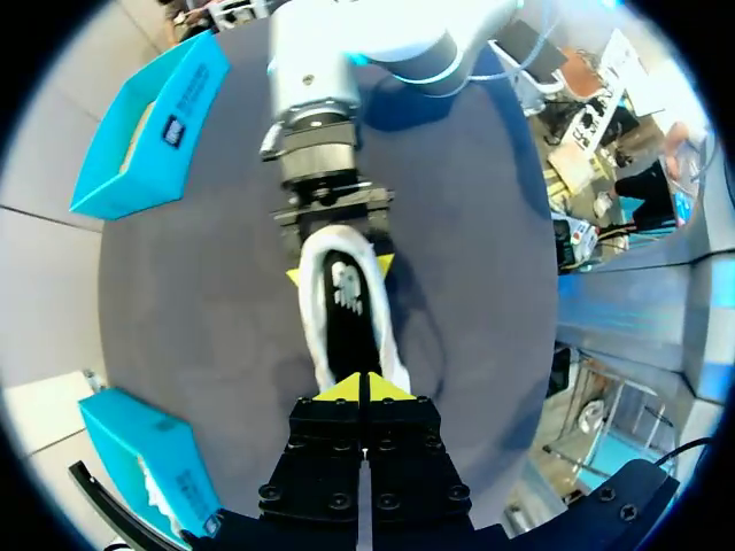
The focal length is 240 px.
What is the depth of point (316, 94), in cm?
17.8
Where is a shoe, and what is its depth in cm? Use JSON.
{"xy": [342, 297], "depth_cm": 27.5}
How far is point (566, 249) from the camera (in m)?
0.756
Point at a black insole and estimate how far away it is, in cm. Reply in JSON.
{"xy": [350, 321], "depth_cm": 27.3}
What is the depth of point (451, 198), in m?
0.320
